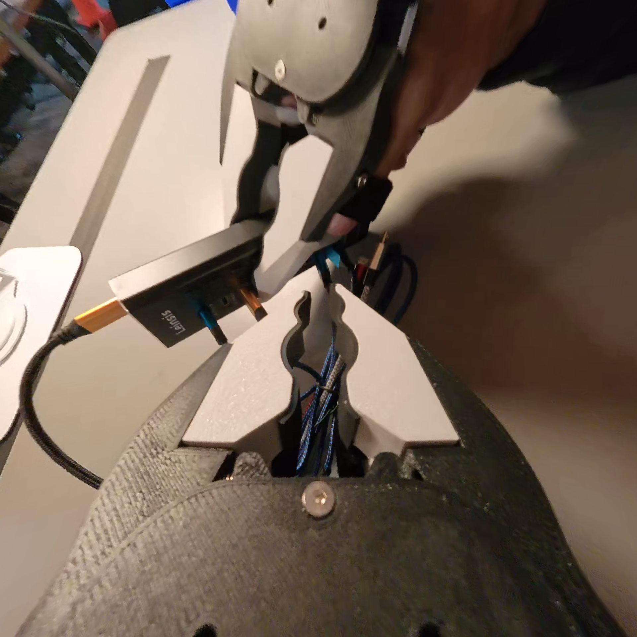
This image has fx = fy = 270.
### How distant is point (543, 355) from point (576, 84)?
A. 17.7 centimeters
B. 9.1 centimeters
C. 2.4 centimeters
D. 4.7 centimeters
A

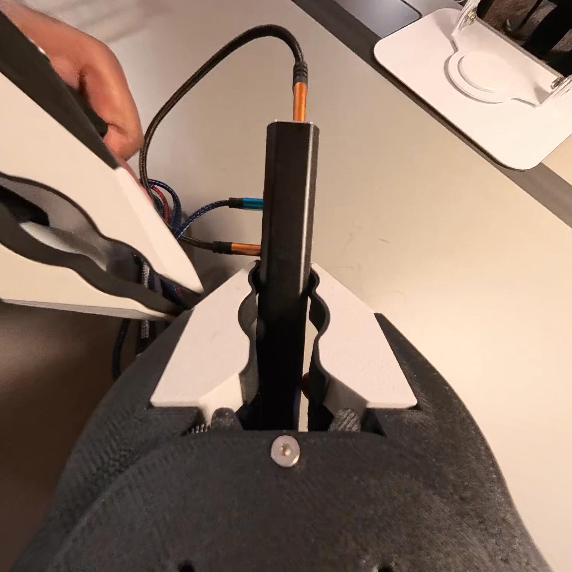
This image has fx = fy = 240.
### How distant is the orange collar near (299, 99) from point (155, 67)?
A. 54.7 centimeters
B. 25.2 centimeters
B

